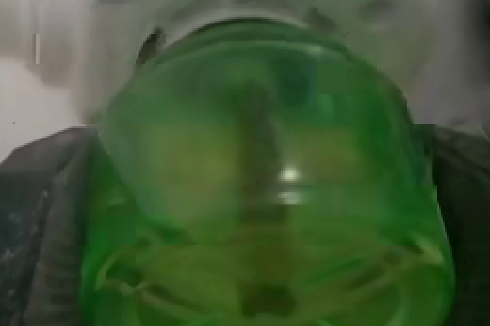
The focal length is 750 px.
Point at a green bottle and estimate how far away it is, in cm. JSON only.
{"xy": [255, 211], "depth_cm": 7.1}
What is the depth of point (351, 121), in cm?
8.1
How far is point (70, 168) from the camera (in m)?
0.083
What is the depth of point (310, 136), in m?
0.078
